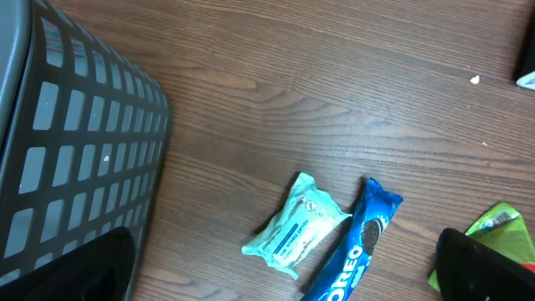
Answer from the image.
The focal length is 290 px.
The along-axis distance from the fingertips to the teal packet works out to 210 mm.
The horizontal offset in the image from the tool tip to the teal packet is 36 mm to the right.
